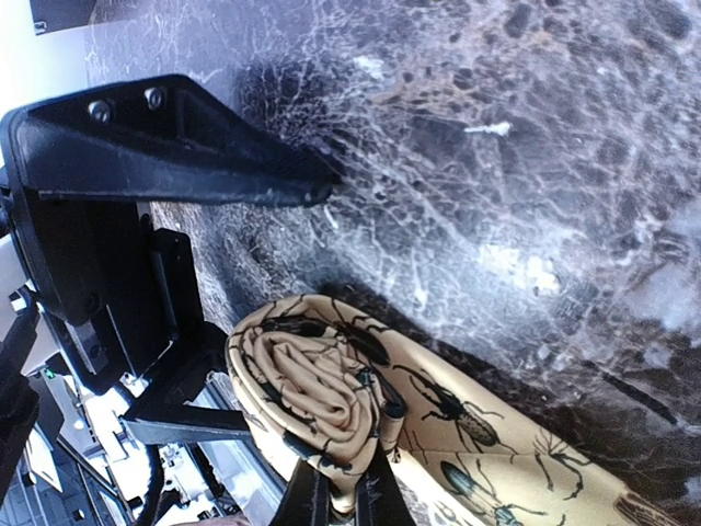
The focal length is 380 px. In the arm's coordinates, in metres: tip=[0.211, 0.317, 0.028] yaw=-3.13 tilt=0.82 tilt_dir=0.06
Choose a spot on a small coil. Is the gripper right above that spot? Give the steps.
Small coil: at (317, 389)
Where the gripper would land: (390, 415)
Gap right in the picture: about -0.006 m
Gap up in the picture: about 0.023 m
Picture right, in the arm's axes = (cos(yaw), sin(yaw)) = (cos(-3.13), sin(-3.13)) = (-1.000, -0.012)
Picture up, in the arm's axes = (-sin(yaw), cos(yaw)) = (0.012, -1.000)
Move = gap right * picture right + gap up * picture up = -0.006 * (-1.000, -0.012) + 0.023 * (0.012, -1.000) = (0.006, -0.023) m
Goal = tip + move = (0.211, 0.317) + (0.006, -0.023) = (0.217, 0.294) m
Length of the move = sqrt(0.006^2 + (-0.023)^2) = 0.024 m
Lined up (within 0.02 m)? 0.024 >= 0.02, so no
